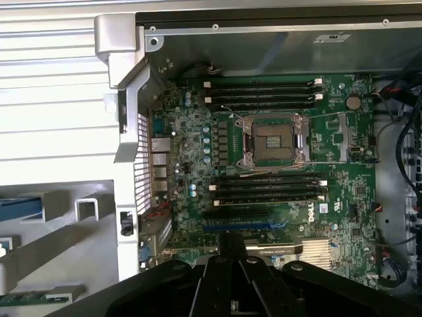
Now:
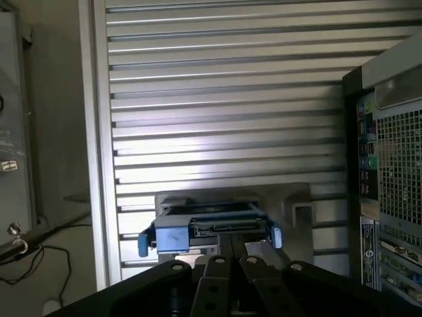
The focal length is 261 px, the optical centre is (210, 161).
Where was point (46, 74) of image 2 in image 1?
out of view
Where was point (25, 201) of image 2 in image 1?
out of view
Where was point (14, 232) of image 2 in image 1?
out of view
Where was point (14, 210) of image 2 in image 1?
out of view
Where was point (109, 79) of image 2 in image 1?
out of view
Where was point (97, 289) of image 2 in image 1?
out of view
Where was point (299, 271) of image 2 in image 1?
on the gripper
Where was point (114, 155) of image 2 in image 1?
out of view
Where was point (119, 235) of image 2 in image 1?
out of view
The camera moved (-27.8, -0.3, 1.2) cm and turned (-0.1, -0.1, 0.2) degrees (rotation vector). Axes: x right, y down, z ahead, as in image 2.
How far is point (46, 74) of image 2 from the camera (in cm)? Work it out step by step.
In image 1: out of view, so can't triangulate
Estimated depth ≈ 119.9 cm
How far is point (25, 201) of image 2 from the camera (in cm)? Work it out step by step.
In image 1: out of view, so can't triangulate
Estimated depth ≈ 105.4 cm
